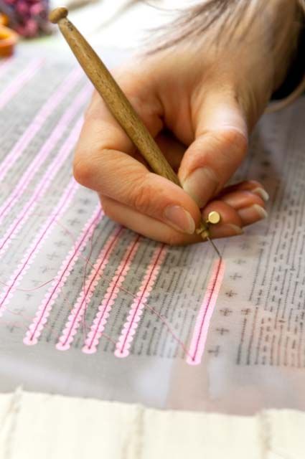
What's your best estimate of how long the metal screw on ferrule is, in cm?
1.3 cm
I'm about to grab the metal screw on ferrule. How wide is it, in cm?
0.7 cm
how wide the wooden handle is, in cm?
0.9 cm
